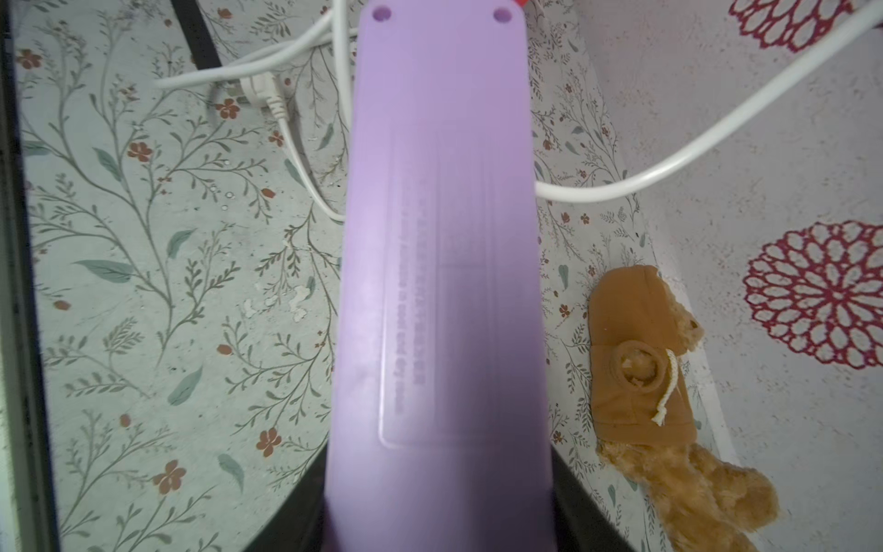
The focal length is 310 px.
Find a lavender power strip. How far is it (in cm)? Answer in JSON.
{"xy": [439, 480], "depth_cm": 6.6}
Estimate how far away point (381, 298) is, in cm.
7.4
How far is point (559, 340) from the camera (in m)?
0.398
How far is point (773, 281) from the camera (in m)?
0.432
